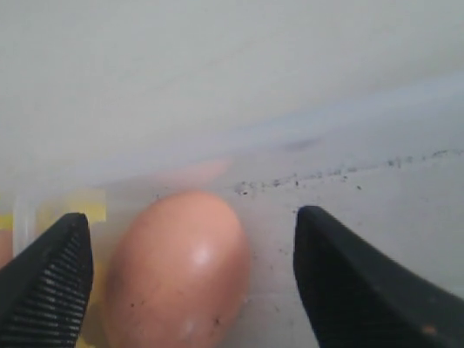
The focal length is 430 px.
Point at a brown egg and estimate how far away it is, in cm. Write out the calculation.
Location: (178, 278)
Edge pixels: (109, 269), (249, 269)
Size in pixels = 249 − 109 = 140 px
Actual size ≈ 4.3 cm
Distance = focal length × actual size ÷ size in pixels = 430 × 4.3 ÷ 140 = 13.2 cm
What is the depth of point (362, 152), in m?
0.138
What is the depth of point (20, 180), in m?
0.221
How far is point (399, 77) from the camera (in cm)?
14.1
